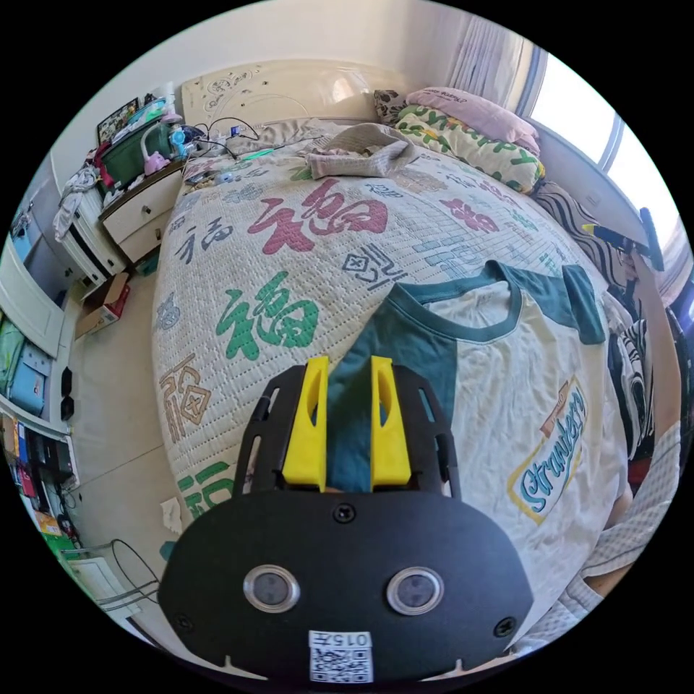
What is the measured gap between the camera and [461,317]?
21.1cm

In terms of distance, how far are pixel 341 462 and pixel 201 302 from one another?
25.4 cm

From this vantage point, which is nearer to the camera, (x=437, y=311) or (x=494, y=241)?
(x=437, y=311)

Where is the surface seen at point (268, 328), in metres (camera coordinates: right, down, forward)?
(-0.087, -0.026, 0.204)

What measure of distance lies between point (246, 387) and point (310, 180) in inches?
18.12

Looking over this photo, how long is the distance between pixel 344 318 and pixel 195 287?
0.223 m

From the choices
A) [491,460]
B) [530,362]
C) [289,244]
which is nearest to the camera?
[491,460]

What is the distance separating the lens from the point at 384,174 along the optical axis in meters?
0.379

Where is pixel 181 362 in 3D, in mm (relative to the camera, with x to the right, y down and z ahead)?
(-196, 11, 186)

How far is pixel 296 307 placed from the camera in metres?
0.215

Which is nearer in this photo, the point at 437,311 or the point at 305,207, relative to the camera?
the point at 437,311

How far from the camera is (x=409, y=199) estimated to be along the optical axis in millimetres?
341

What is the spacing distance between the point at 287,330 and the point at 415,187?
477 millimetres

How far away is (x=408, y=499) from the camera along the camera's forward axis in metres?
0.048

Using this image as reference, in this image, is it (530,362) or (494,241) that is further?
(494,241)

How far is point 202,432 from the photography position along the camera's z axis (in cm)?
15.6

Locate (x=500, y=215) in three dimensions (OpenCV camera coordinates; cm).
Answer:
(41.0, -37.9, 38.7)

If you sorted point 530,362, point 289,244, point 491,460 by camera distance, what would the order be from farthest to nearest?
1. point 289,244
2. point 530,362
3. point 491,460

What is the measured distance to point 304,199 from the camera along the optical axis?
0.320 meters

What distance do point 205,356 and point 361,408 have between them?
17.5cm

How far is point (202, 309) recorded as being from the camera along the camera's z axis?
21.4cm

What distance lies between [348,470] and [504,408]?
168 millimetres

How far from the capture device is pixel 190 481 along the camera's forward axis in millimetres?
136
